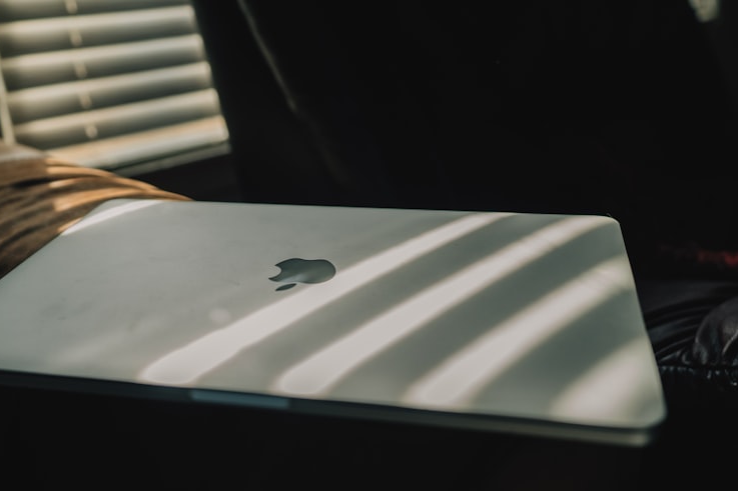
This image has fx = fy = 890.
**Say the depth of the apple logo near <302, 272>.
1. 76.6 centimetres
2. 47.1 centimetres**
2. 47.1 centimetres

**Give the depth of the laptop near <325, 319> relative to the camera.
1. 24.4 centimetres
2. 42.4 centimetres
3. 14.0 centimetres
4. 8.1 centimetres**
2. 42.4 centimetres

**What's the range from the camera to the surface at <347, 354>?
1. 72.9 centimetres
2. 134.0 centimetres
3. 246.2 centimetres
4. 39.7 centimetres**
4. 39.7 centimetres

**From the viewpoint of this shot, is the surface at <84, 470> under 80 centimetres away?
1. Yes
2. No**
1. Yes

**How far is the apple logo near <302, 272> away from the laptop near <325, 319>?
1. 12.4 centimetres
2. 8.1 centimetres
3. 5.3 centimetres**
3. 5.3 centimetres

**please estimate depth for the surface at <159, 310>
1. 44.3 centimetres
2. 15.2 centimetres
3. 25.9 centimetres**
1. 44.3 centimetres

